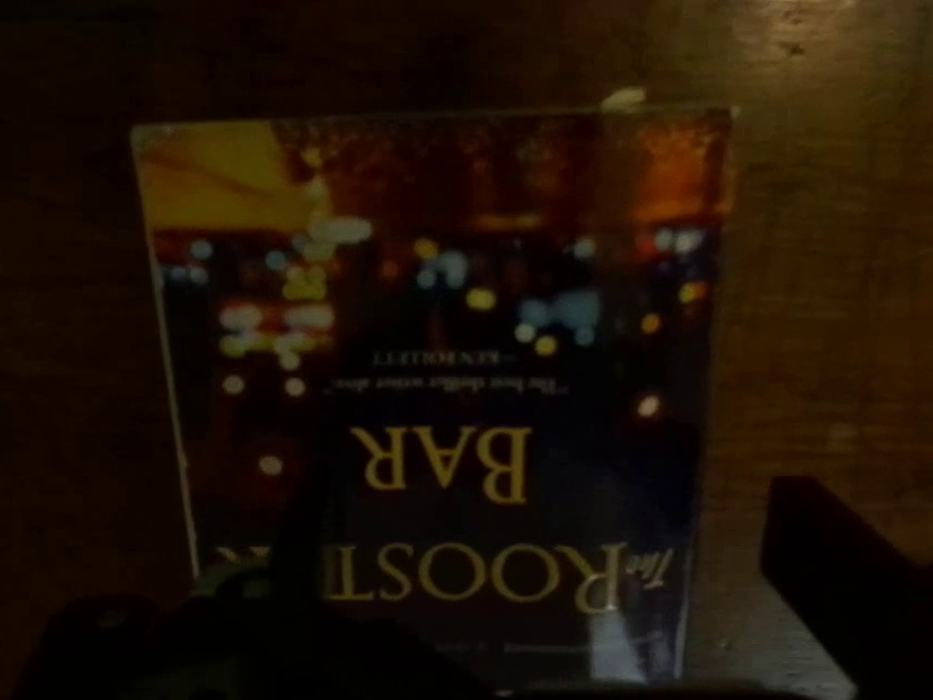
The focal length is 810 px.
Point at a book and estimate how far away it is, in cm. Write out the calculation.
Location: (436, 273)
Edge pixels: (172, 411), (706, 393)
Size in pixels = √((706 - 172)² + (411 - 393)²) = 534 px
Actual size ≈ 10.1 cm
Distance from the camera = focal length × actual size / size in pixels = 810 × 10.1 / 534 = 15.3 cm
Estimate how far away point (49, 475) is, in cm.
18.7
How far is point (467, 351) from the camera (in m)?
0.147
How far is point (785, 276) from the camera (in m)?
0.176
